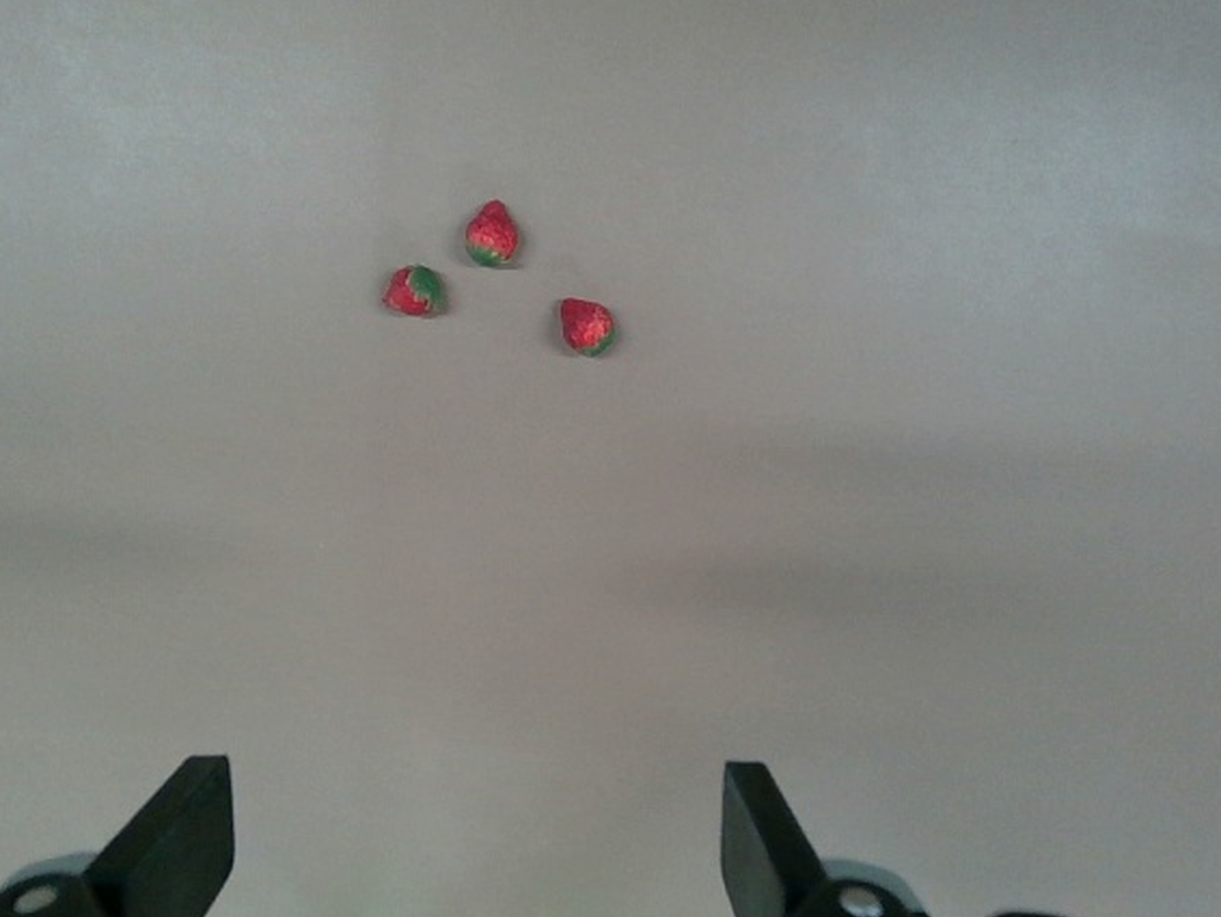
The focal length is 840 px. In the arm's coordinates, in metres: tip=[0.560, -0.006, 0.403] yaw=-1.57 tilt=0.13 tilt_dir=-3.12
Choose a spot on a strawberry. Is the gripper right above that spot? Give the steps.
Strawberry: at (495, 236)
Spot straight below the gripper: (516, 417)
Gap right in the image ≈ -0.011 m
Gap up in the image ≈ 0.115 m
Image right, in the arm's axes = (cos(yaw), sin(yaw)) = (cos(-1.57), sin(-1.57)) = (0.001, -1.000)
Image up, in the arm's axes = (-sin(yaw), cos(yaw)) = (1.000, 0.001)
Move = gap right × image right + gap up × image up = -0.011 × (0.001, -1.000) + 0.115 × (1.000, 0.001) = (0.115, 0.011) m
Target = tip + move = (0.560, -0.006) + (0.115, 0.011) = (0.675, 0.005) m
Distance to move = √(0.115² + 0.011²) = 0.116 m
Lined up (within 0.02 m)? 0.116 ≥ 0.02, so no
